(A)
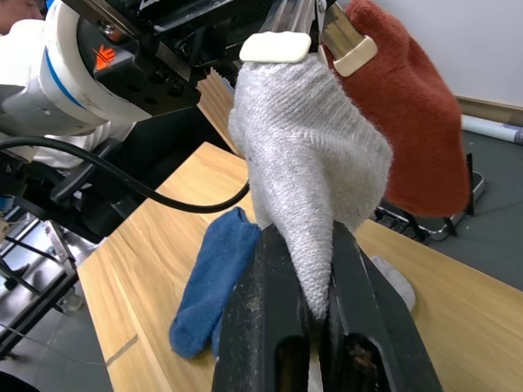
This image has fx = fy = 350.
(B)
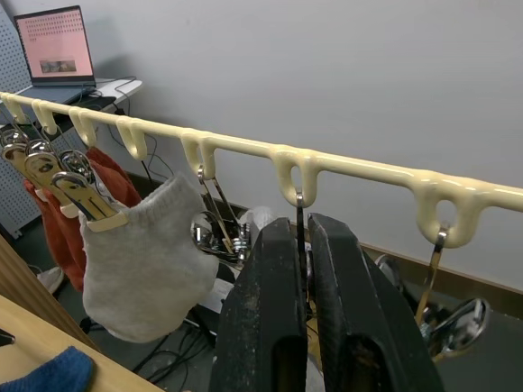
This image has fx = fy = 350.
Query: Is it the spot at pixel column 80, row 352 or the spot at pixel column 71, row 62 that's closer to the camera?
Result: The spot at pixel column 80, row 352.
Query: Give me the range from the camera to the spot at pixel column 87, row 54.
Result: 108.7 cm.
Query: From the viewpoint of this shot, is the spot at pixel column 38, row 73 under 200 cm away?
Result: Yes.
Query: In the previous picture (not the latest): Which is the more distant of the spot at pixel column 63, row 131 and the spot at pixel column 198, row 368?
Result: The spot at pixel column 198, row 368.
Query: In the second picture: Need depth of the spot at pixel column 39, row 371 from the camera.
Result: 34.0 cm.
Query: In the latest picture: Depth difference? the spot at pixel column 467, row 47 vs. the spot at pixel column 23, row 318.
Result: 26.0 cm.
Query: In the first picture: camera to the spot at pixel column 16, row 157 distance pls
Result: 22.0 cm.
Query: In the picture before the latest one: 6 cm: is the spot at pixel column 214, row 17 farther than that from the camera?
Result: Yes.
